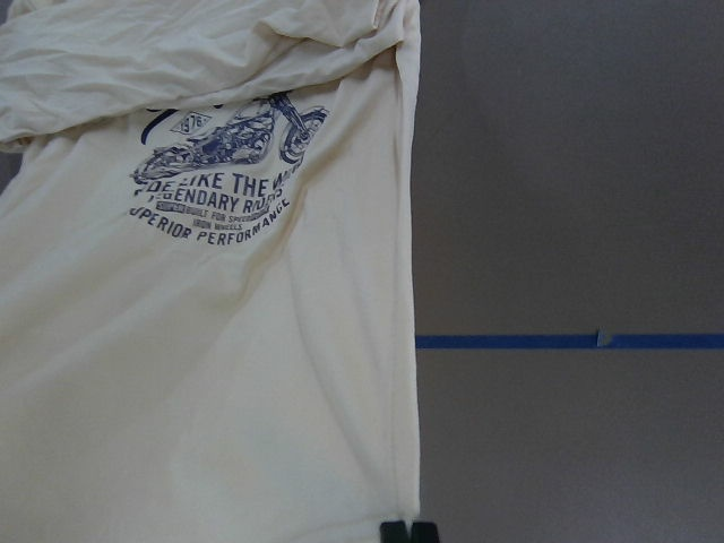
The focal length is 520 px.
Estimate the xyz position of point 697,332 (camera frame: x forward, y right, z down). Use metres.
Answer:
(0.352, 0.225, 0.042)

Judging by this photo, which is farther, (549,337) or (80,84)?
(80,84)

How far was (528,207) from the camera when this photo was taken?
38.1cm

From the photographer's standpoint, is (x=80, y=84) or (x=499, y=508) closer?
(x=499, y=508)

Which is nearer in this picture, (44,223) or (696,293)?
(696,293)

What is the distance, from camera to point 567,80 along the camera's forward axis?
1.257ft

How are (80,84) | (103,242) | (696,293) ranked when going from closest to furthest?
(696,293) → (103,242) → (80,84)

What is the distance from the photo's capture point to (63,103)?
17.84 inches

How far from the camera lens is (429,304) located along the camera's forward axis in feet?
1.28

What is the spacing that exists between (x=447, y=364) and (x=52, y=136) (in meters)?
0.38

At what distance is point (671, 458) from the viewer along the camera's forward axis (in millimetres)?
355

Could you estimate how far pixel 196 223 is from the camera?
1.194 ft

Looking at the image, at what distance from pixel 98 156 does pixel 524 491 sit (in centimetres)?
41.4

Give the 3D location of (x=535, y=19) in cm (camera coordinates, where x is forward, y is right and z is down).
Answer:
(39.2, 12.9, -18.8)

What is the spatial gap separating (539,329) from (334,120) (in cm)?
20.7

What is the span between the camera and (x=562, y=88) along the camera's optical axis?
383 mm

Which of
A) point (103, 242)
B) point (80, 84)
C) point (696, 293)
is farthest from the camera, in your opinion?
point (80, 84)

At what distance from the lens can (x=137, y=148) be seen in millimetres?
424

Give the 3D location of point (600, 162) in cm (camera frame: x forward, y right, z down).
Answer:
(37.3, 16.9, -7.7)

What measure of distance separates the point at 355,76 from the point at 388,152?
71 millimetres

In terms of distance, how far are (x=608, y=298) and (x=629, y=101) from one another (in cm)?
14.1

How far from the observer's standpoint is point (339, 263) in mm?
327

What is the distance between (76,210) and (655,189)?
420 mm
